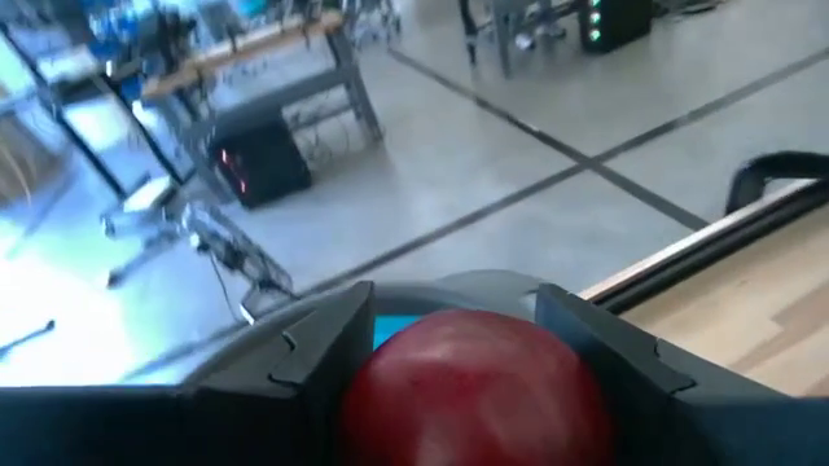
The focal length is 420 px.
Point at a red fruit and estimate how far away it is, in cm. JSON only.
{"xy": [473, 394], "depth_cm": 6.7}
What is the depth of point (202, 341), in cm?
184.4
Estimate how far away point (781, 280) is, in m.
0.393
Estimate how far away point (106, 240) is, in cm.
296.6
